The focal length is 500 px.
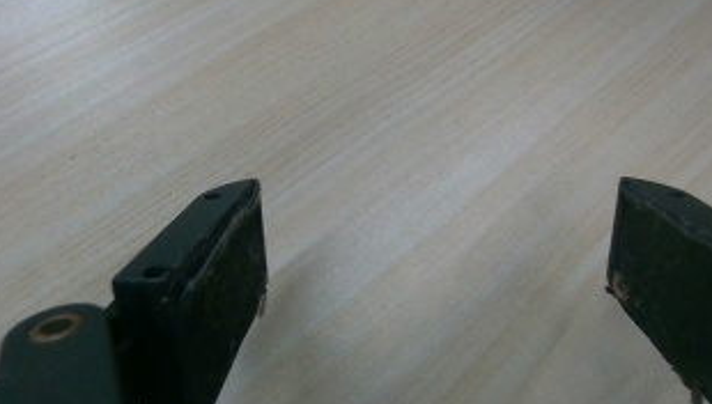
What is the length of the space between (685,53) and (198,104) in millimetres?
148

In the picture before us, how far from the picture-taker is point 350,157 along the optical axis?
0.433 ft

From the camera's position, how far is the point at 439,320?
113mm

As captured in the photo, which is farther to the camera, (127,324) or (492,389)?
(492,389)

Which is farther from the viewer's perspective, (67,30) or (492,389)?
(67,30)

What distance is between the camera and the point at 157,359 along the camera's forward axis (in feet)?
0.222

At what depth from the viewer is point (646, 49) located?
0.145m

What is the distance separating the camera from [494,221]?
0.403ft

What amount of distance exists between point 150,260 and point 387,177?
0.232 feet

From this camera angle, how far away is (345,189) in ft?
0.420

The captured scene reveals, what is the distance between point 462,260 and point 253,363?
0.171 feet

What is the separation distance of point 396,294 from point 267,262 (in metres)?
0.031

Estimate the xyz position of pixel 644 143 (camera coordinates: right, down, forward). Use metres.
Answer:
(0.080, -0.016, 0.131)

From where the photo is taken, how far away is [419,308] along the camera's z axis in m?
0.114

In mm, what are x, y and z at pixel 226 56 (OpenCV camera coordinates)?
(-38, -43, 148)

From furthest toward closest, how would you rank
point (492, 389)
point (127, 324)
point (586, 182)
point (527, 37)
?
point (527, 37), point (586, 182), point (492, 389), point (127, 324)

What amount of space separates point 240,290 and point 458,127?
77mm

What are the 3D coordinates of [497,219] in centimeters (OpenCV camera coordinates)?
(3.6, 0.4, 12.3)

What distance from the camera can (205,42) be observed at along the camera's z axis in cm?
15.1

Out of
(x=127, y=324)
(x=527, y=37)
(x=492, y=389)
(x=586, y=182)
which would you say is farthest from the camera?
(x=527, y=37)

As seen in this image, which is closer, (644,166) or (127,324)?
(127,324)

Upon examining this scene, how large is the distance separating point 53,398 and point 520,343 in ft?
0.289

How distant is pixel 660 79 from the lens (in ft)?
0.460
